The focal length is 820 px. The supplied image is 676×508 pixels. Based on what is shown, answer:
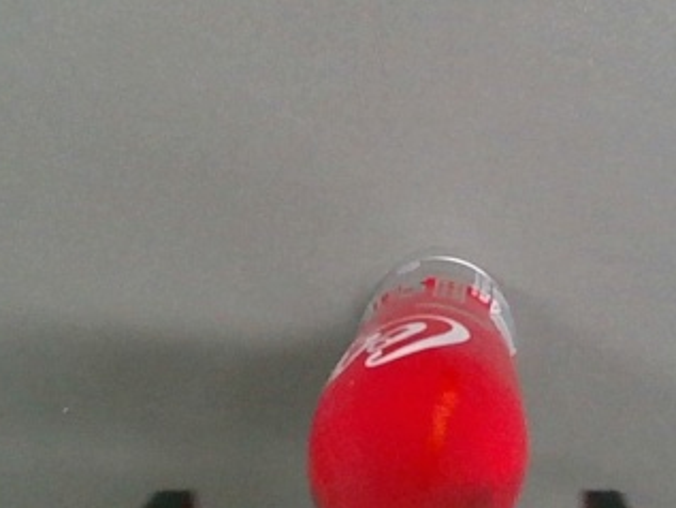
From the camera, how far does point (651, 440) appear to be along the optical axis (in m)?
0.299

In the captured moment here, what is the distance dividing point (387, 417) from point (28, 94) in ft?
0.676

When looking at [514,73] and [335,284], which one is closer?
[514,73]

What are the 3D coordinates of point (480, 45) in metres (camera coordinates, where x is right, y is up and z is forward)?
(0.050, 0.072, 0.281)

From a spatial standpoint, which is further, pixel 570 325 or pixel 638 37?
pixel 570 325

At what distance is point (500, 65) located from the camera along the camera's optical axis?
0.281 m

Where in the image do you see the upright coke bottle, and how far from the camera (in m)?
(414, 462), 0.151 m

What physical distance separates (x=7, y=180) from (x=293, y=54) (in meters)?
0.115

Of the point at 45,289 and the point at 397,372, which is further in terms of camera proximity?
the point at 45,289

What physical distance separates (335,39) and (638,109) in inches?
4.28

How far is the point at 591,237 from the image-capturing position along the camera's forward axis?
0.288 m

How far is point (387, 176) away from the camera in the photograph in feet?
0.964

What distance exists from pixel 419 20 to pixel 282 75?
5.2cm

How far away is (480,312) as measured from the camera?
0.768 ft

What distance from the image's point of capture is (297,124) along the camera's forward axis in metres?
0.295

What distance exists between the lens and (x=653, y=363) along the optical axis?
0.963 ft

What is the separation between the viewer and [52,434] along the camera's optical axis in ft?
1.084

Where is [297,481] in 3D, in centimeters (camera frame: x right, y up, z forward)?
(-1.5, -8.7, 32.1)
